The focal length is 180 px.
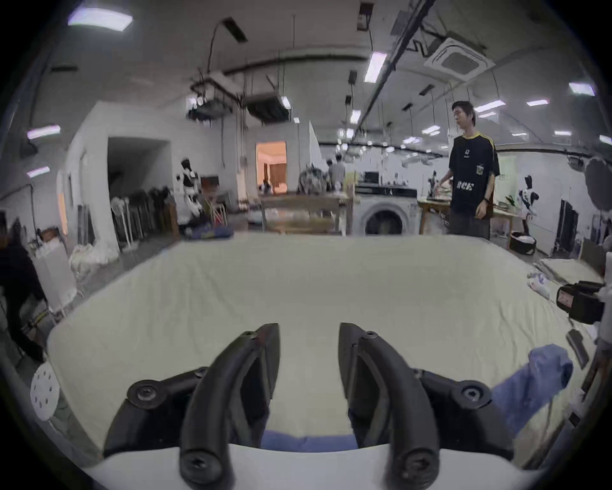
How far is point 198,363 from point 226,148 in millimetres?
6595

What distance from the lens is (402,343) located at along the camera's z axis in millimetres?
307

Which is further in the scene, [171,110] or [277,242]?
[171,110]

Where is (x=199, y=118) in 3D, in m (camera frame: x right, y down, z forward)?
(-3.515, -4.190, 4.339)

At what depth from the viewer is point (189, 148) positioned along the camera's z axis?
4040mm

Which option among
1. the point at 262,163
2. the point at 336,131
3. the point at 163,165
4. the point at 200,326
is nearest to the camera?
the point at 200,326

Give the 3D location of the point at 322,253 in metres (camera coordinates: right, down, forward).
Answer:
(0.066, 0.033, 0.760)

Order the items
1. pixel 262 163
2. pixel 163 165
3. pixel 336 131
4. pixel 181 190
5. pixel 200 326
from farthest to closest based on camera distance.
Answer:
pixel 336 131, pixel 262 163, pixel 163 165, pixel 181 190, pixel 200 326

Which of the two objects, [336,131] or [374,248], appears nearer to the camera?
[374,248]

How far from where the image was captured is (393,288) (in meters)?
0.493

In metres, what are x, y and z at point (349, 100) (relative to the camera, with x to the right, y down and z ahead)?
(2.044, -6.893, 6.711)

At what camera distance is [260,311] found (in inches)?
16.23

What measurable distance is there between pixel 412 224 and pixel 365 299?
52.00 inches

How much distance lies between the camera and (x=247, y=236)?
3.244ft

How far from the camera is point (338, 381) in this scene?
0.801 feet

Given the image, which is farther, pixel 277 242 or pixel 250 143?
pixel 250 143

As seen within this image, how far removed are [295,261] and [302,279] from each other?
0.138 meters

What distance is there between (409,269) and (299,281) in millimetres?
404

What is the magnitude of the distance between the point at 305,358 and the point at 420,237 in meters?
0.981

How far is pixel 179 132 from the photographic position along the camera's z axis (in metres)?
3.556

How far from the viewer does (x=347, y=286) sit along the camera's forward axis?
521mm

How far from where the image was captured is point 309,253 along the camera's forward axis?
0.760 metres

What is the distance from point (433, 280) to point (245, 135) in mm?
7089
